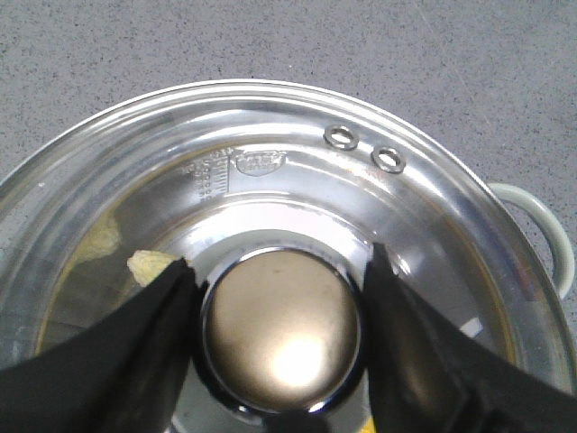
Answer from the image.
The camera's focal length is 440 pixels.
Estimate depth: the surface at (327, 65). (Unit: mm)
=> About 420 mm from the camera.
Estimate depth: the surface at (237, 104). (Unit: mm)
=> About 216 mm from the camera.
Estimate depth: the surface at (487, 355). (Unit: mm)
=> About 78 mm from the camera.
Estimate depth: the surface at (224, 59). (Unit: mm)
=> About 405 mm from the camera.
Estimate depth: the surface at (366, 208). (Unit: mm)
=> About 243 mm from the camera.
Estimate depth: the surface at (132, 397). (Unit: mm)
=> About 76 mm from the camera.
